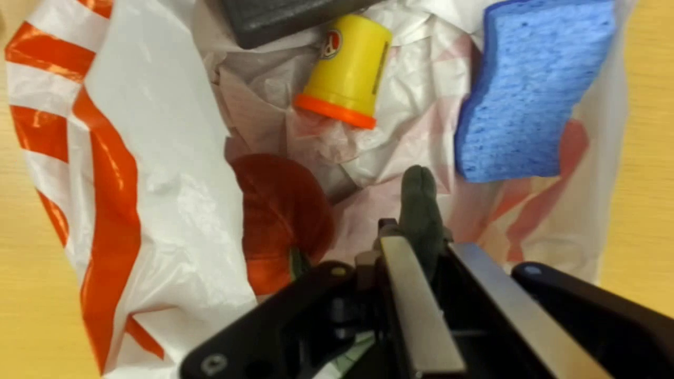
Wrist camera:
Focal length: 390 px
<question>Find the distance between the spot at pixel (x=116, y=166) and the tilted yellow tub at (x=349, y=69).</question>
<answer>130mm</answer>
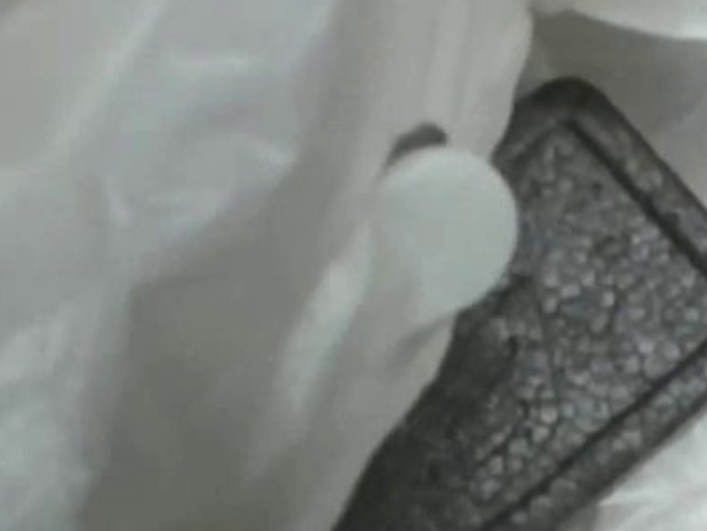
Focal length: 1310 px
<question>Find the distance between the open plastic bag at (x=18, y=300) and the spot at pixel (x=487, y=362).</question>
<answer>80mm</answer>
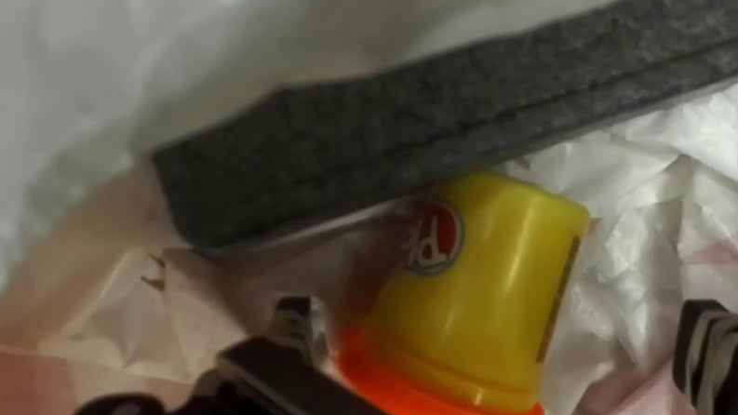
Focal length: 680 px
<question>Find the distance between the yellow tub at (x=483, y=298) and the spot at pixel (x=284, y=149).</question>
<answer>55mm</answer>
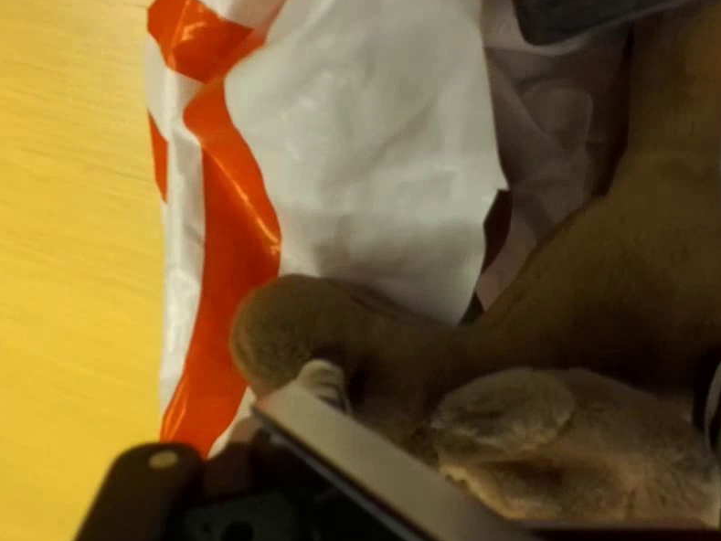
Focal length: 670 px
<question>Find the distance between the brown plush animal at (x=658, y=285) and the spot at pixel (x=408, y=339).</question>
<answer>62mm</answer>
